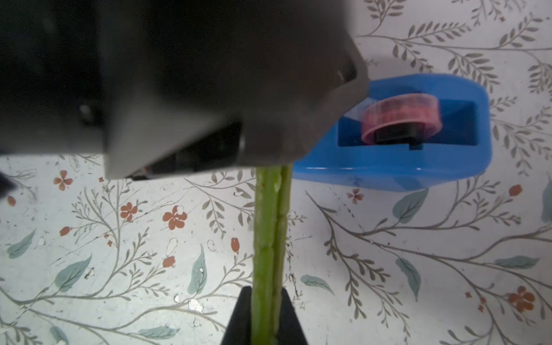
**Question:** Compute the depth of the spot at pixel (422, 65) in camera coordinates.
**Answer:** About 17.6cm.

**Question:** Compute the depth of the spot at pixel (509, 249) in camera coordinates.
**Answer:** About 15.9cm.

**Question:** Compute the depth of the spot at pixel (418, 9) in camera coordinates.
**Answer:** About 18.2cm.

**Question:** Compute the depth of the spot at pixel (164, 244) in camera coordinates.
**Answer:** About 15.4cm.

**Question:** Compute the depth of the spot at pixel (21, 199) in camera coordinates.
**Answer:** About 15.6cm.

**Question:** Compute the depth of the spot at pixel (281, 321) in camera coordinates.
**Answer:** About 7.2cm.

